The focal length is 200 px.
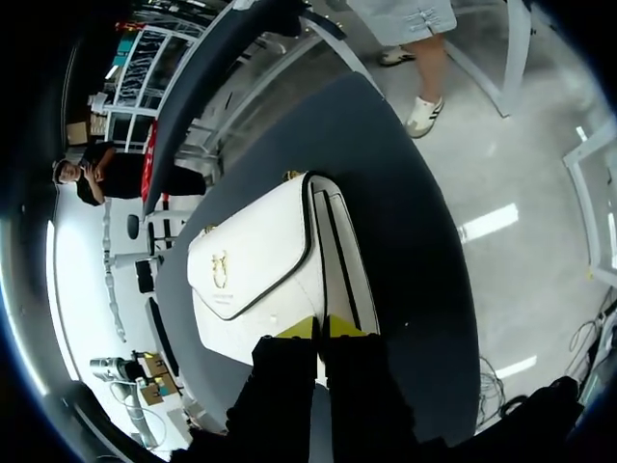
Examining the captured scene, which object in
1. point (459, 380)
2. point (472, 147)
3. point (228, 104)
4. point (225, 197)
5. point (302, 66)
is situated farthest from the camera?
point (228, 104)

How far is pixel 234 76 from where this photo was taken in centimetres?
159.8

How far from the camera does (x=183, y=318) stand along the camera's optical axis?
1.480 feet

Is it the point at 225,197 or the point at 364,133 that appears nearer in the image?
the point at 364,133

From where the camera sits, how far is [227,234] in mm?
143

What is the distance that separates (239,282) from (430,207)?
135 mm

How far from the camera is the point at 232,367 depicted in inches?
11.44

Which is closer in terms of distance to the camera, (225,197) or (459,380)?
(459,380)

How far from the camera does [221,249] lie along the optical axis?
5.68 inches

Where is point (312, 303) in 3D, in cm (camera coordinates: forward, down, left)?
(10.3, 3.4, 0.4)

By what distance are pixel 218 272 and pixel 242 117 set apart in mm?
1912

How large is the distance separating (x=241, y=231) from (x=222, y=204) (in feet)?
0.551

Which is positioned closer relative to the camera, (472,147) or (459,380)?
(459,380)

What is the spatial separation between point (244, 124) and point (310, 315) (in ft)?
6.158

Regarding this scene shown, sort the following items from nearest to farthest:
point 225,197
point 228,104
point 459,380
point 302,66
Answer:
point 459,380
point 225,197
point 302,66
point 228,104

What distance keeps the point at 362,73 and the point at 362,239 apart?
0.862 meters

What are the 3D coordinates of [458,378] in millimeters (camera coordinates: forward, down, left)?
(99, 105, -104)

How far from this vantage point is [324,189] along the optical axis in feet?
0.437

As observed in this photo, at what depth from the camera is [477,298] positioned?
0.626 metres

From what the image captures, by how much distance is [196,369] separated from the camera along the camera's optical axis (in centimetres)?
47.2

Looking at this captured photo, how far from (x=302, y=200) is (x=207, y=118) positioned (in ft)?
8.649

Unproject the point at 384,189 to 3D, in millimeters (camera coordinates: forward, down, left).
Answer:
(136, -35, -45)

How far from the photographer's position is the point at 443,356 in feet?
0.358
